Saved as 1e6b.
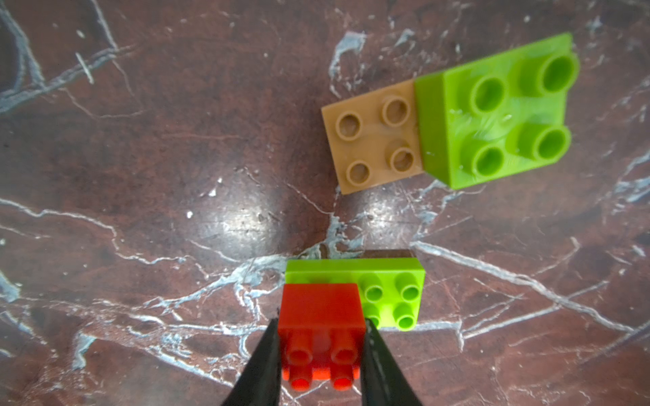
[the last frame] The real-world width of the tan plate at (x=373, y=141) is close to 1.2 inches.
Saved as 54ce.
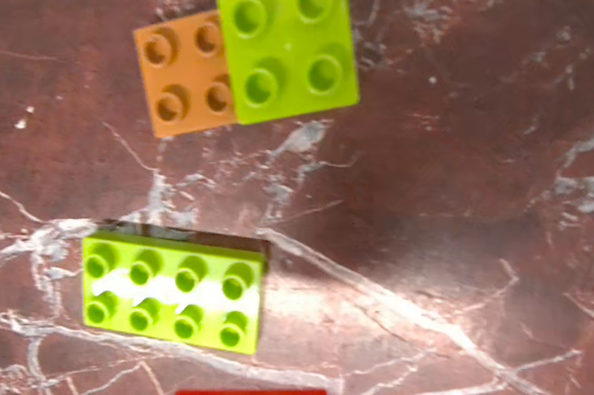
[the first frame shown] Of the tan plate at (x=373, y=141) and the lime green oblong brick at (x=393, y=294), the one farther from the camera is the lime green oblong brick.
